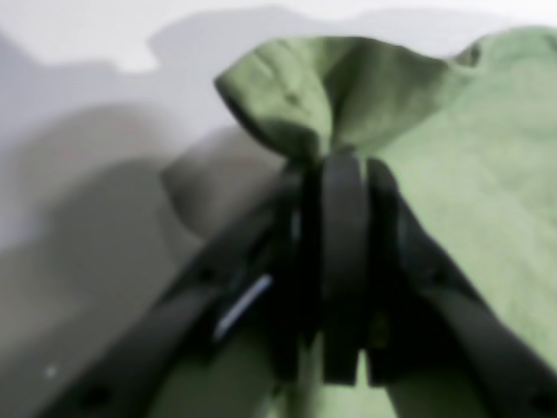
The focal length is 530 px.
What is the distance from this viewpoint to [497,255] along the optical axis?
0.213m

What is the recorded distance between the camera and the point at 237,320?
3.28 inches

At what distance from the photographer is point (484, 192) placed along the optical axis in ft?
0.693

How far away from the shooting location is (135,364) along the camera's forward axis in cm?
7.0

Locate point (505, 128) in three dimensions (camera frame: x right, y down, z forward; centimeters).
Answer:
(9.4, -3.3, 21.3)

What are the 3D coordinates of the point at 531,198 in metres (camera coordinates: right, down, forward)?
(0.110, -0.005, 0.221)

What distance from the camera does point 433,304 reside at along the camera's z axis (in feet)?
0.250

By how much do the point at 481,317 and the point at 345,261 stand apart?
0.091 ft

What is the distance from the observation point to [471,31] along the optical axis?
192 mm

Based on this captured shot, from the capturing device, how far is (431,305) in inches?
3.00

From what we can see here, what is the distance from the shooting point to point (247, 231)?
3.86 inches

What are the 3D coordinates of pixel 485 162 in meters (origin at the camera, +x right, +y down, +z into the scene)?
(0.085, -0.019, 0.211)

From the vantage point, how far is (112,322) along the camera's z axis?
0.520ft
